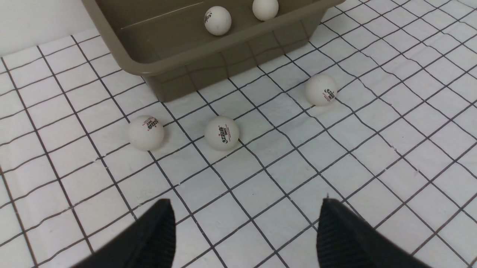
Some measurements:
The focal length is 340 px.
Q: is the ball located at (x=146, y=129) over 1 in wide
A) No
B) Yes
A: B)
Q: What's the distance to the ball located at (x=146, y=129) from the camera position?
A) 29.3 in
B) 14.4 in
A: B)
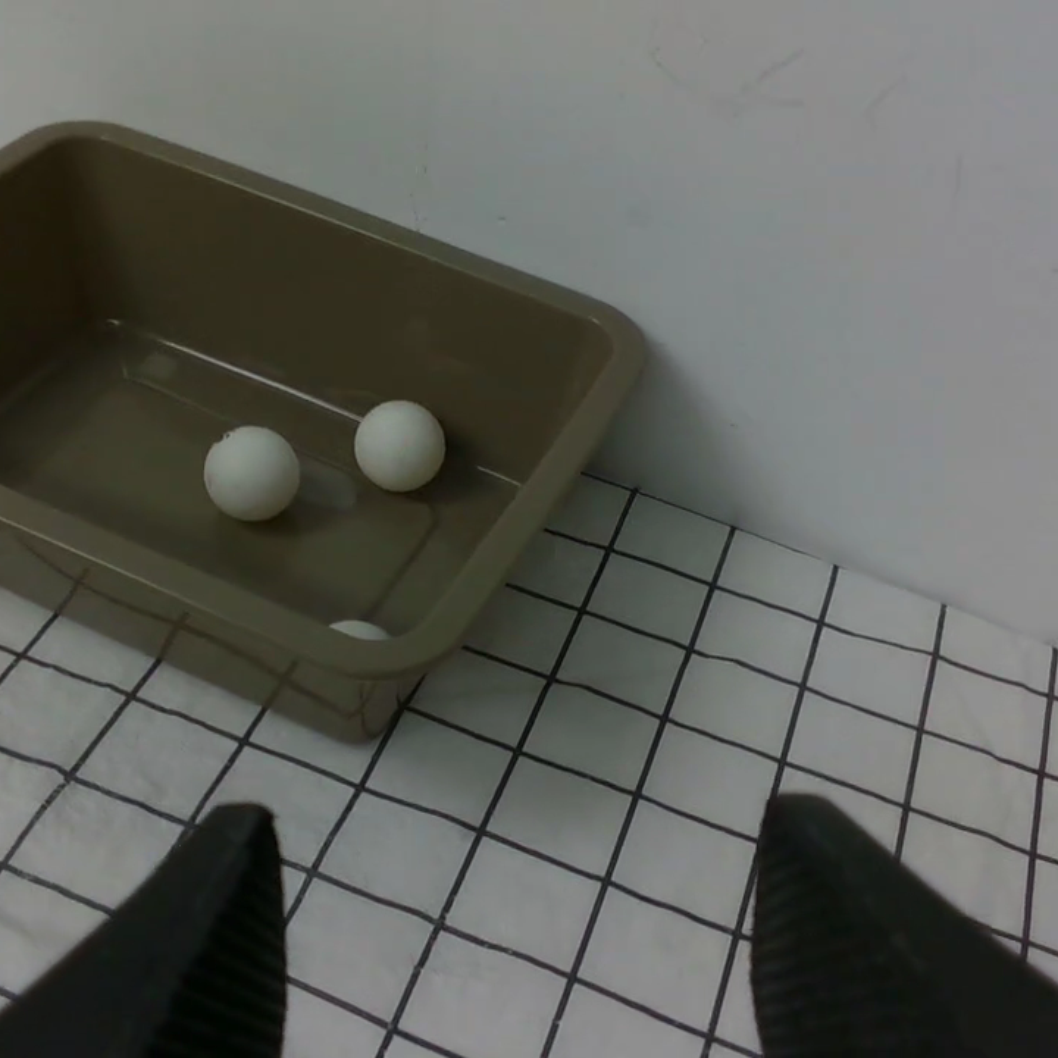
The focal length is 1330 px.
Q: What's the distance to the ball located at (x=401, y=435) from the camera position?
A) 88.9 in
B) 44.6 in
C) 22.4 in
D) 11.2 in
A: C)
